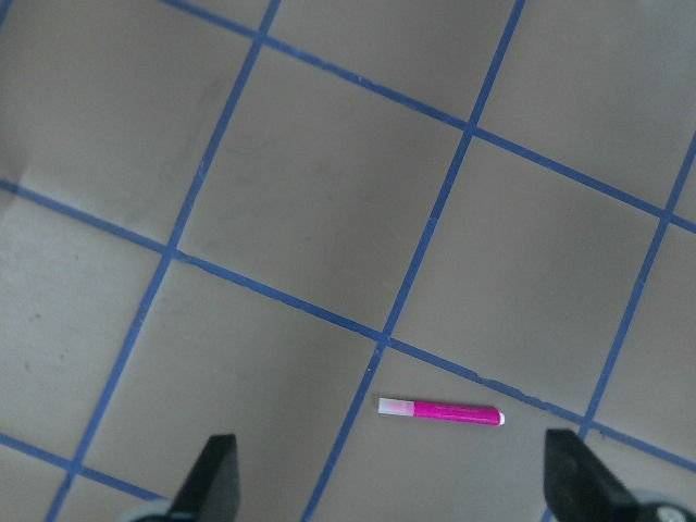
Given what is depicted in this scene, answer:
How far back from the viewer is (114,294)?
0.511 meters

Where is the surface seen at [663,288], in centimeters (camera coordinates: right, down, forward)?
(34.1, 3.0, 54.8)

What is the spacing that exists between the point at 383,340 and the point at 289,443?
143 millimetres

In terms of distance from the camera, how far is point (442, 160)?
53.1 cm

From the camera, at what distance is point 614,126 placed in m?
0.543

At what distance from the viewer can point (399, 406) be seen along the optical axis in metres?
0.525

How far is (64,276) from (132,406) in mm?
147

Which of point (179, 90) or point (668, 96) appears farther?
point (668, 96)

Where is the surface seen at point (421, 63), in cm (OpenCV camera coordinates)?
(7.4, -20.6, 52.9)

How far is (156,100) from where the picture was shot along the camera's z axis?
20.14 inches

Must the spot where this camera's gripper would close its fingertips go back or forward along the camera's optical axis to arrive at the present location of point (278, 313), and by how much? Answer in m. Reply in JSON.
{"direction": "forward", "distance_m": 0.362}

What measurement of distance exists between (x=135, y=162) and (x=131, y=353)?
0.636 feet

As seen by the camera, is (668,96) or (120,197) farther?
(668,96)

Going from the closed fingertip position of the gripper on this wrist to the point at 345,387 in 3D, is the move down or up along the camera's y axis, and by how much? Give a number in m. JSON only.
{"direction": "down", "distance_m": 0.074}

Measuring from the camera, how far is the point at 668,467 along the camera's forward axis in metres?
0.551

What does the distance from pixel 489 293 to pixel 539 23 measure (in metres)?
0.292

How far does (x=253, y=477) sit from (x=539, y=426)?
1.007 ft

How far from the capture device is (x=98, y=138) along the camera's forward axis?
0.508 meters

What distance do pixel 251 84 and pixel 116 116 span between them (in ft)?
0.457

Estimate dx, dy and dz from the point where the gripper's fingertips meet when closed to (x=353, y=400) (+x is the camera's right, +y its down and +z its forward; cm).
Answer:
(-0.8, 8.8, 36.8)

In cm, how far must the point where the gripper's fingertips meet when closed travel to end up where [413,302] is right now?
37.5

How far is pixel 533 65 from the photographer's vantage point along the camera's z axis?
536 millimetres

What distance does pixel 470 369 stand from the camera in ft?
1.759

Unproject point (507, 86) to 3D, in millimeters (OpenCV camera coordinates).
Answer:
(166, -185, 535)
